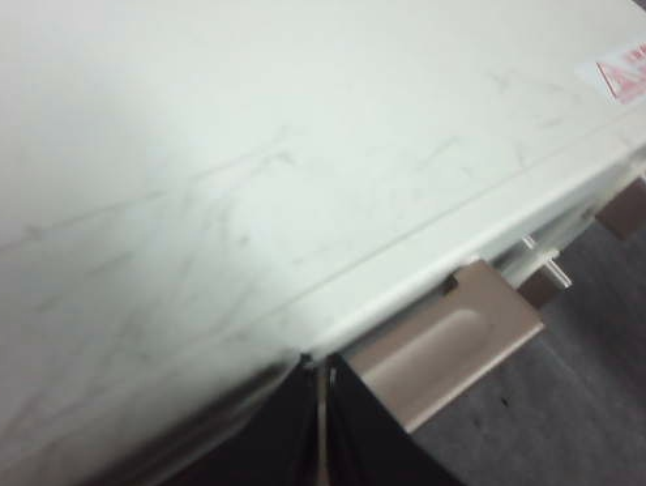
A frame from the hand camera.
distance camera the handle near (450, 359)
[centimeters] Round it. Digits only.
15

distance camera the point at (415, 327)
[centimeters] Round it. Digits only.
16

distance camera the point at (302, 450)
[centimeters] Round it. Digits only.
9

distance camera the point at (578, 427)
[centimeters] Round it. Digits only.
37

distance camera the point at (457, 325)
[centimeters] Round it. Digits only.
16

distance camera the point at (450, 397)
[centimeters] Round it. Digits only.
15

